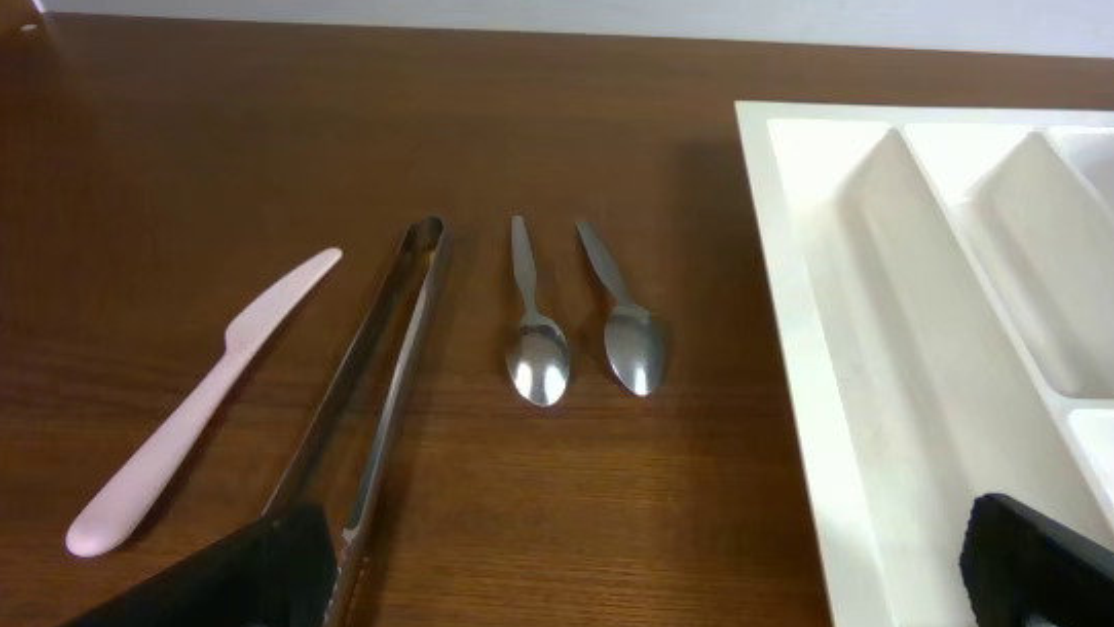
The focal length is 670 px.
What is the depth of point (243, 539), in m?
0.08
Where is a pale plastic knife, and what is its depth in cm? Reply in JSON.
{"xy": [109, 519], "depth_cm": 23.7}
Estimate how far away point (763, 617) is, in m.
0.23
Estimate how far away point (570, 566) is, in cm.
23.6
